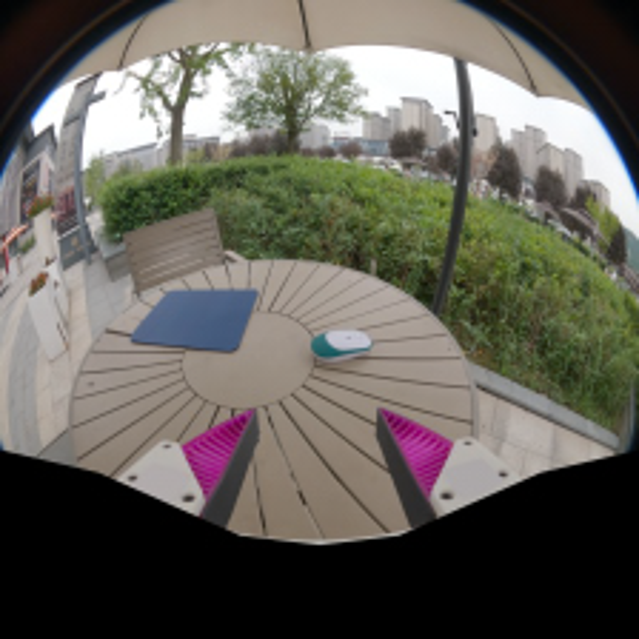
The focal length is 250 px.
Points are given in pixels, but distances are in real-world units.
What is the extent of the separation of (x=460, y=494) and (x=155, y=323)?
566 millimetres

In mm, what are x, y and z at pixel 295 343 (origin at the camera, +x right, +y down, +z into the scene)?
(-43, 44, 438)

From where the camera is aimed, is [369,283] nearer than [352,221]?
Yes

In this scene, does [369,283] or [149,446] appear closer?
[149,446]

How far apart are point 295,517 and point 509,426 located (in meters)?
1.526

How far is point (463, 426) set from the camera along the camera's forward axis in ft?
0.973

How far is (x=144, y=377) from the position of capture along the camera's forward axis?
34.0 cm

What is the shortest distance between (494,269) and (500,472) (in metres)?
1.693

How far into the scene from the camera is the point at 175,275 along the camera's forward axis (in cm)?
98.3

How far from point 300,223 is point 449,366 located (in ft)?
6.692

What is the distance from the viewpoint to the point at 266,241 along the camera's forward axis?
238.4 centimetres

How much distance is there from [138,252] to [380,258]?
1.541 m

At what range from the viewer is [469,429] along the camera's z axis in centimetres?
29.1

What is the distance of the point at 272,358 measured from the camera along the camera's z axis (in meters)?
0.407

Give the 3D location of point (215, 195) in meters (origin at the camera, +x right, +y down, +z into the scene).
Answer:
(-1.247, -1.470, 2.534)

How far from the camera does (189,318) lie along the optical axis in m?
0.478

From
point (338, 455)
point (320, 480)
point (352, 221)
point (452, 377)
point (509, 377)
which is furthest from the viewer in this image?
point (352, 221)

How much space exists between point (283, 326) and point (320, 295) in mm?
139

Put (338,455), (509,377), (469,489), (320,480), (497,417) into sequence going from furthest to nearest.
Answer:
(509,377) → (497,417) → (338,455) → (320,480) → (469,489)

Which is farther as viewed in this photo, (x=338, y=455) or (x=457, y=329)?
(x=457, y=329)

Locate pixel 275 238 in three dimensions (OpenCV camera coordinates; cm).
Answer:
(-43.6, -78.6, 233.3)

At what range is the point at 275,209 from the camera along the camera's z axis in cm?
242.9

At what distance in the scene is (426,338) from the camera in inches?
18.11
